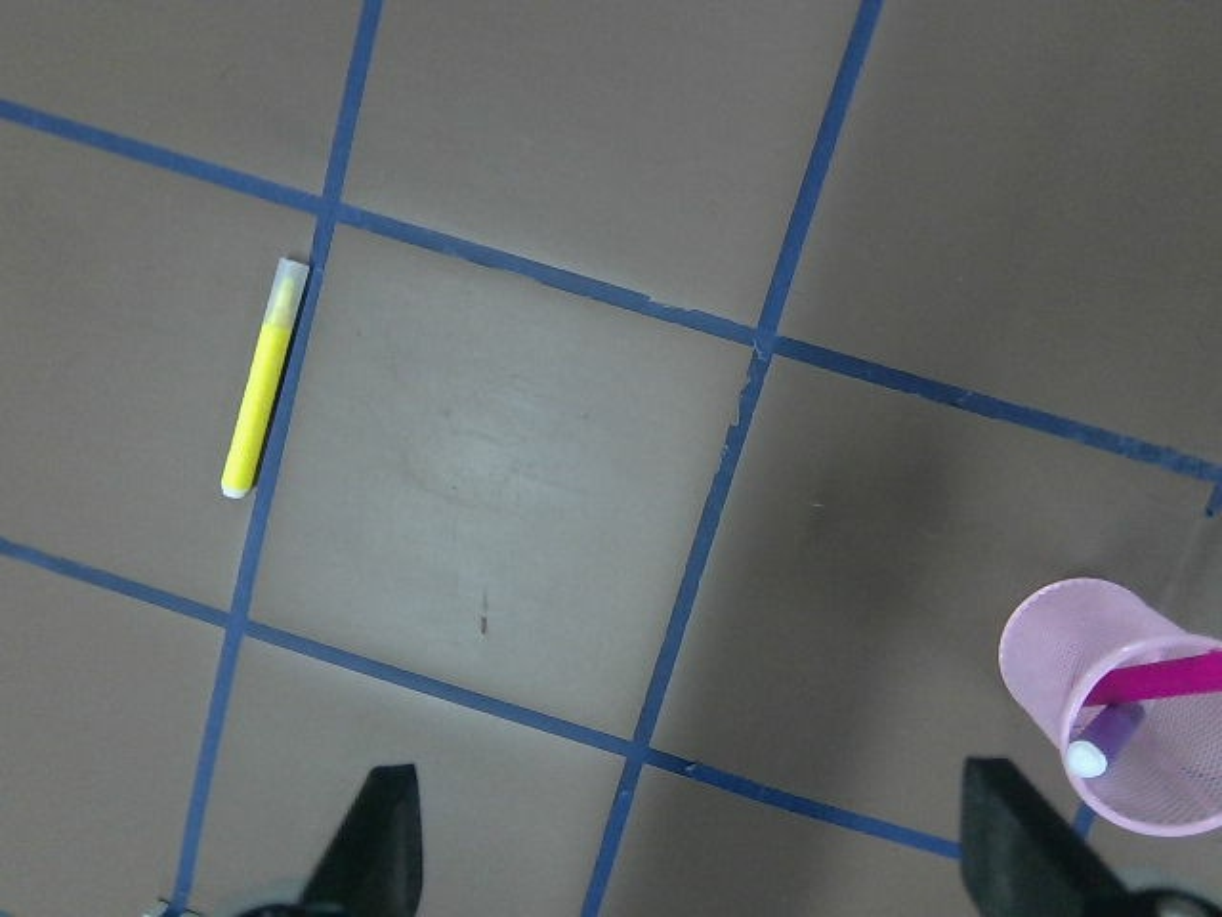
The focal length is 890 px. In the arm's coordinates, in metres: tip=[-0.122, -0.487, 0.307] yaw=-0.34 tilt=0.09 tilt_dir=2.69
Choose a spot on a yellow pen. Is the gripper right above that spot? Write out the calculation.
Yellow pen: pixel (291, 276)
Spot straight below the gripper: (695, 507)
Error right in the picture ≈ -0.212 m
Error up in the picture ≈ 0.126 m
Picture right, in the arm's axes = (cos(yaw), sin(yaw)) = (cos(-0.34), sin(-0.34)) = (0.943, -0.333)
Picture up, in the arm's axes = (-sin(yaw), cos(yaw)) = (0.333, 0.943)
Move = error right × picture right + error up × picture up = -0.212 × (0.943, -0.333) + 0.126 × (0.333, 0.943) = (-0.158, 0.189) m
Target = tip + move = (-0.122, -0.487) + (-0.158, 0.189) = (-0.280, -0.298) m
Distance to move = √((-0.158)² + 0.189²) = 0.246 m
Lined up (within 0.02 m)? 0.246 ≥ 0.02, so no
